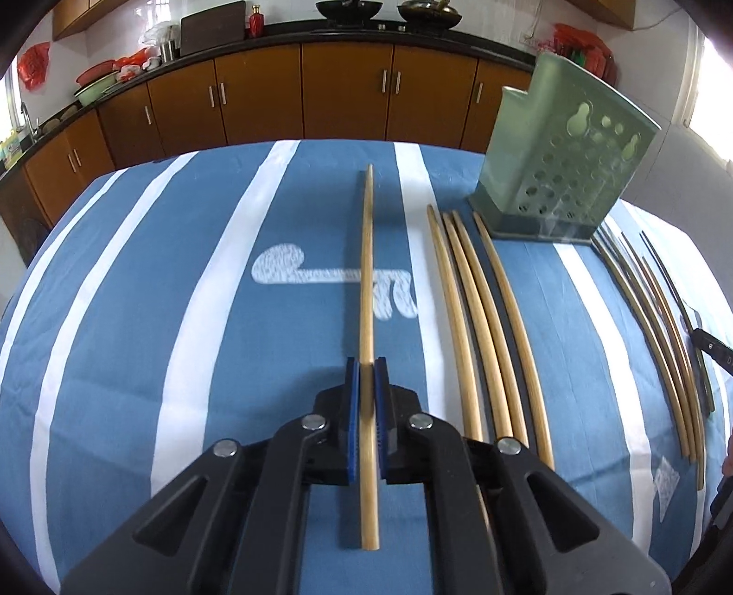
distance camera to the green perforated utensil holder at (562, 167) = 14.1cm
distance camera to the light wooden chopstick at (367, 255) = 16.4cm
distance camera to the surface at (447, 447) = 6.2cm
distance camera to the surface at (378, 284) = 15.9cm
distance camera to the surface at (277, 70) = 83.5cm
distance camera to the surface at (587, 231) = 19.3cm
